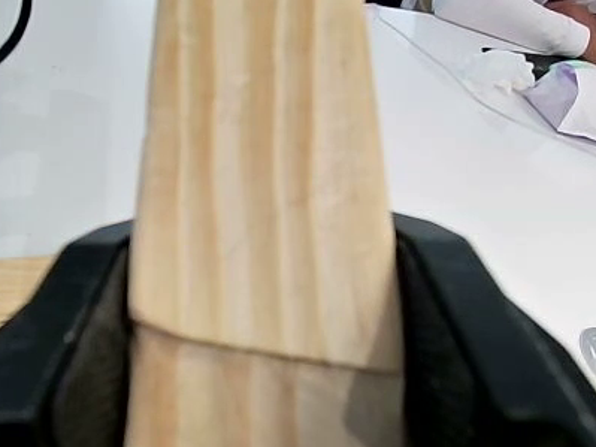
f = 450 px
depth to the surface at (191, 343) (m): 0.068
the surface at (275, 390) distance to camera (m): 0.067
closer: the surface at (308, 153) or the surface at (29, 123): surface at (308, 153)
